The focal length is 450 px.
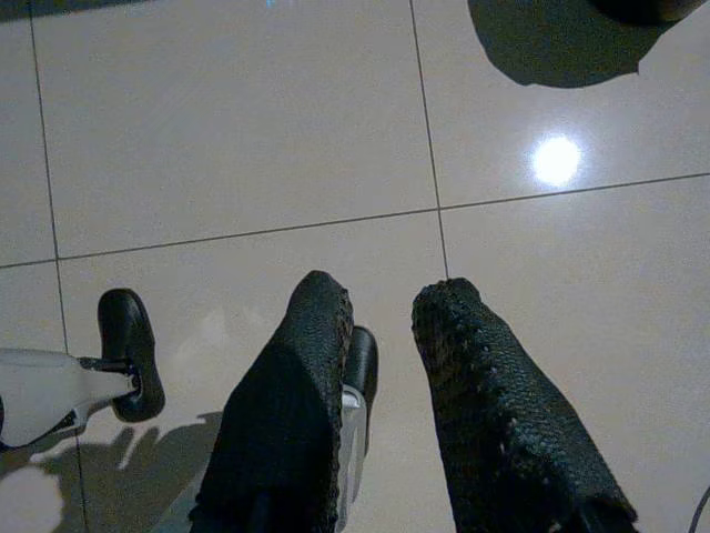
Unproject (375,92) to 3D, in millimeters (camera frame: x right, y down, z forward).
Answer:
(29, -250, 668)

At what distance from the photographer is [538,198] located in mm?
655

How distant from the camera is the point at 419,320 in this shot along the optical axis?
9.5 centimetres

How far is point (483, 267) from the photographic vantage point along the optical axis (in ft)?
2.134

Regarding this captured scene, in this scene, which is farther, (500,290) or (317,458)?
(500,290)

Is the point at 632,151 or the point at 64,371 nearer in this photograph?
the point at 64,371

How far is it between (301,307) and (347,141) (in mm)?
615

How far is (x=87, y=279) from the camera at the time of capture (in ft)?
2.195

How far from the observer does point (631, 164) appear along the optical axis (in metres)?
0.652

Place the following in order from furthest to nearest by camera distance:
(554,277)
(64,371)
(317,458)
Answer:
(554,277) → (64,371) → (317,458)

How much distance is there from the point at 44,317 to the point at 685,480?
947mm

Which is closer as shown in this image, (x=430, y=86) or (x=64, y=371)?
(x=64, y=371)

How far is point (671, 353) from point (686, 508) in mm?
209

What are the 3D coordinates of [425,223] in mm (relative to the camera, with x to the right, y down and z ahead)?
(101, -55, 655)

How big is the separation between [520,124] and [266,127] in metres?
0.376

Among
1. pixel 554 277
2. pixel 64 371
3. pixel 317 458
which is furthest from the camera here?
pixel 554 277

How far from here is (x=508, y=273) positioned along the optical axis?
0.648 m

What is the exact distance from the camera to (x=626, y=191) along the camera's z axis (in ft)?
2.132

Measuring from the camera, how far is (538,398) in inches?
2.40

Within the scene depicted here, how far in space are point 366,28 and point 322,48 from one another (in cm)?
7.3

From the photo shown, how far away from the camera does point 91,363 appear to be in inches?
20.93

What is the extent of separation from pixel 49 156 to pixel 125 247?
0.607 feet

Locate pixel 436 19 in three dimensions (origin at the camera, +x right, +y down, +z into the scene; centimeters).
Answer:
(12.0, -36.0, 66.7)
